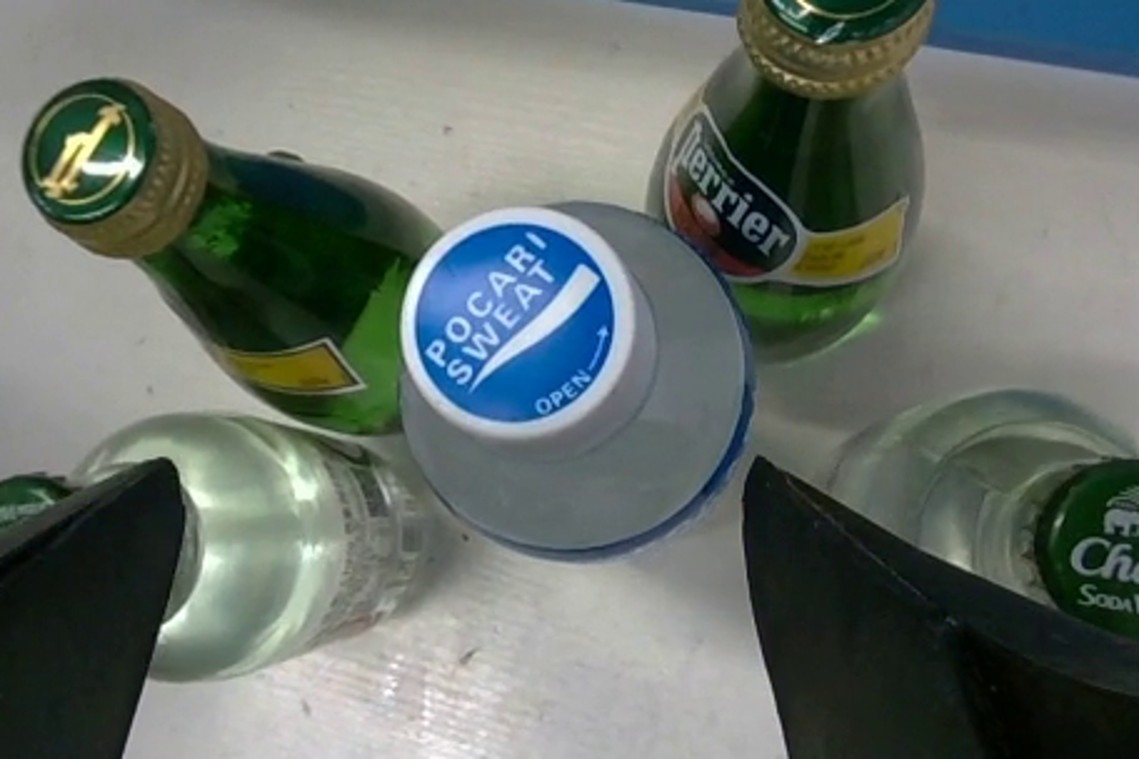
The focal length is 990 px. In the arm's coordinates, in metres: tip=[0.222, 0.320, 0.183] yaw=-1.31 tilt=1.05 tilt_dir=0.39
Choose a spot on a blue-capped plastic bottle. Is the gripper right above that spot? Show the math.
Blue-capped plastic bottle: pixel (513, 333)
Going straight down, the gripper lands at: (468, 492)
Error right in the image ≈ 0.016 m
Error up in the image ≈ 0.017 m
Image right, in the arm's axes = (cos(yaw), sin(yaw)) = (cos(-1.31), sin(-1.31)) = (0.258, -0.966)
Image up, in the arm's axes = (-sin(yaw), cos(yaw)) = (0.966, 0.258)
Move = error right × image right + error up × image up = 0.016 × (0.258, -0.966) + 0.017 × (0.966, 0.258) = (0.021, -0.011) m
New position = tip + move = (0.222, 0.320) + (0.021, -0.011) = (0.243, 0.309) m
Length of the move = √(0.021² + (-0.011)²) = 0.024 m
Lined up (within 0.02 m)? 0.024 ≥ 0.02, so no
